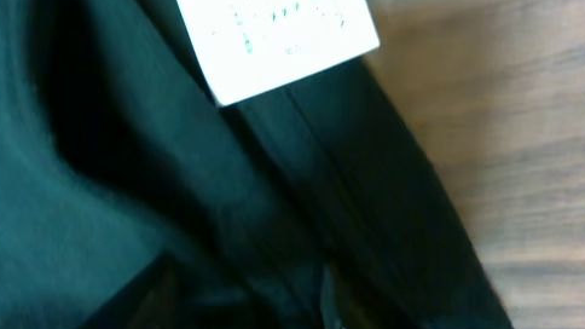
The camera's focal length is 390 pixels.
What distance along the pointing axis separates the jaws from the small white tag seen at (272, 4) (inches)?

0.5 inches.

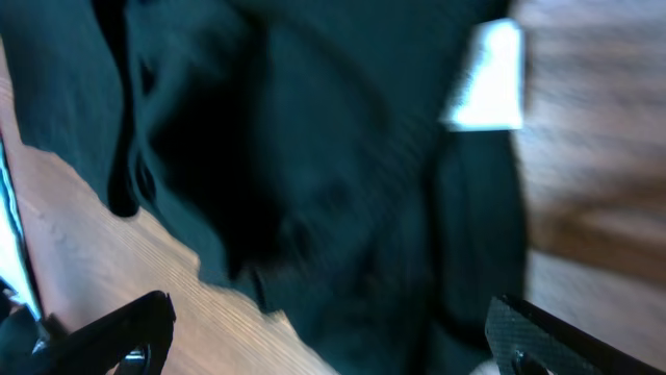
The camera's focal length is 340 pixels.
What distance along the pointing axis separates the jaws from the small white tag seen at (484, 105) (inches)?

1.1 inches.

